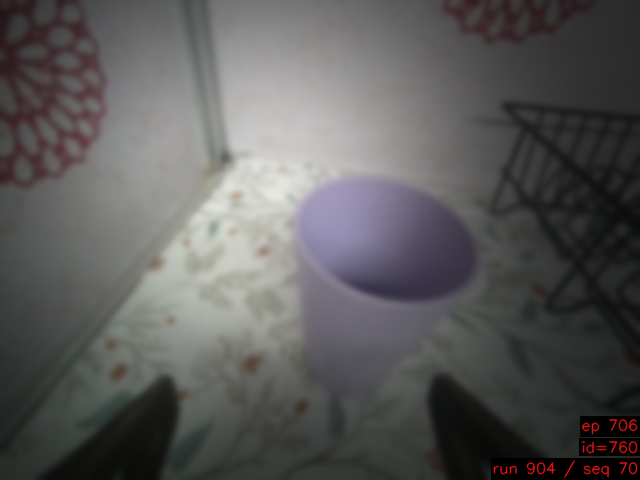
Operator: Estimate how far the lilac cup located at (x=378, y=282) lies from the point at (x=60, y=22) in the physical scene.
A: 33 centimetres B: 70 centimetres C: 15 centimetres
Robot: A
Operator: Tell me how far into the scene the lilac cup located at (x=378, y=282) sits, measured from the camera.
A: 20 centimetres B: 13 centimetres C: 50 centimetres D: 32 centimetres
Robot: A
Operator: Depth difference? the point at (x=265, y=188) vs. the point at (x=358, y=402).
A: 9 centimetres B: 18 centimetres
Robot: B
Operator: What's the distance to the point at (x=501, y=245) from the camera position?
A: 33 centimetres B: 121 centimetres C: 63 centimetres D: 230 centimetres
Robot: A
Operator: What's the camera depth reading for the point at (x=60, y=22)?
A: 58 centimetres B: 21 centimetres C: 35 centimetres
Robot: B
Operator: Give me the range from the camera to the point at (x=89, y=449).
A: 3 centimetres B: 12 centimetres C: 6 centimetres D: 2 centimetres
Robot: C
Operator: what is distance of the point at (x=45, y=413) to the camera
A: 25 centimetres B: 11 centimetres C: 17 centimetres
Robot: C
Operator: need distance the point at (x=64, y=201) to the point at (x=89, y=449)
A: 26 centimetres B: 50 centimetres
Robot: A
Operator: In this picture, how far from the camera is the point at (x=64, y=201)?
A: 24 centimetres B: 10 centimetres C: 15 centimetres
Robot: A
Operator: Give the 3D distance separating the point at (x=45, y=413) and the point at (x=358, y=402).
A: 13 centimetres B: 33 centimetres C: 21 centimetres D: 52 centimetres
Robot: C
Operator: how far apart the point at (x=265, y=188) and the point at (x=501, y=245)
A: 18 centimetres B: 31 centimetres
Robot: B
